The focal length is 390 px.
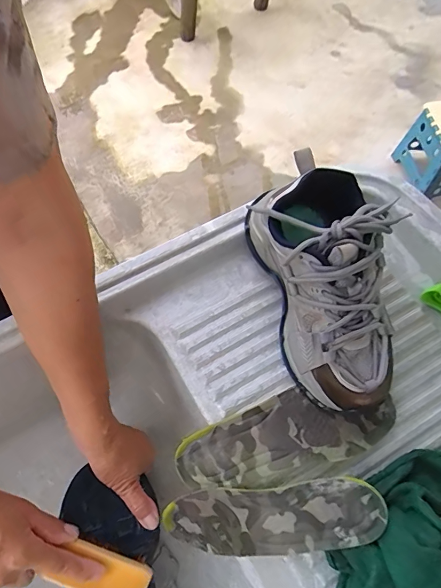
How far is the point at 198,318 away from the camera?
42.3cm

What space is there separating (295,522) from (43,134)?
35.3cm

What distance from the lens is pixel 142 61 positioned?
209.8 cm

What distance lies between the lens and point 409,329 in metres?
0.444

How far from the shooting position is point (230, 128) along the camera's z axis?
5.899 ft

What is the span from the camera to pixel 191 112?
186.4cm

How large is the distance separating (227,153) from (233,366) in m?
1.439

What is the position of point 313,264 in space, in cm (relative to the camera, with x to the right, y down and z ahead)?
(7.8, -2.4, 34.3)

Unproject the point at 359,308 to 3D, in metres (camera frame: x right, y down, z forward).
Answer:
(0.121, 0.014, 0.353)

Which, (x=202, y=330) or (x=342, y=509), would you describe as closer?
(x=342, y=509)

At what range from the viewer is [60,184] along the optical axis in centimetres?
29.3

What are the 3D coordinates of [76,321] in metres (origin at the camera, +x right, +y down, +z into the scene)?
(-0.120, 0.024, 0.319)

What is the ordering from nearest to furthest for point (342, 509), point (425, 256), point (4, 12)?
point (4, 12)
point (342, 509)
point (425, 256)

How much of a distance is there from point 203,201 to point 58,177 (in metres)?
1.344

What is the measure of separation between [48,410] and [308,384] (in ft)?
1.029

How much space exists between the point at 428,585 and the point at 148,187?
154.9 cm

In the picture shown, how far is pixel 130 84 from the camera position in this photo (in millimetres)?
2021

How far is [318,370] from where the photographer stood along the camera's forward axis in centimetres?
36.0

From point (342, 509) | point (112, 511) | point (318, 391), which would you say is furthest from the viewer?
point (112, 511)

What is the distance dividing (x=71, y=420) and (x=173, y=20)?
8.105 feet

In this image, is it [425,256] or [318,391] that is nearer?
[318,391]

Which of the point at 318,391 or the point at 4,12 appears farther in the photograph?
the point at 318,391

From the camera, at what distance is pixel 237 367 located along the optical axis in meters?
0.402
